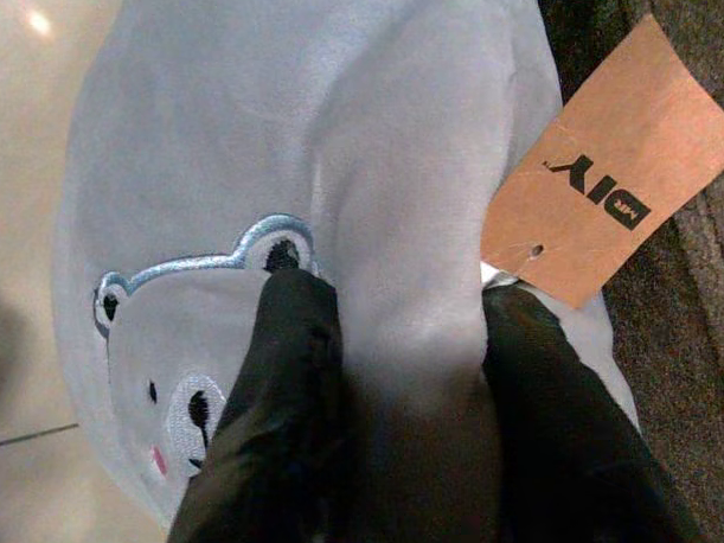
> Tell me the distance from the camera to the orange tag at pixel x=610, y=180. (in inches) Number only.
4.0
> Tell me the distance from the camera to point x=501, y=108. (in inches) Number only.
3.4
> Tell me the distance from the camera to point x=434, y=49. (in inches) Number only.
3.5
> Tell me the distance from the camera to point x=338, y=310. (in inches) Number only.
3.2
> Tell me the distance from the camera to point x=492, y=139. (in inches) Number only.
3.3
> Tell me the distance from the camera to point x=427, y=493. (in inches) Number only.
2.5
> Which of these is closer to the viewer: point x=220, y=53 or point x=471, y=208?
point x=471, y=208
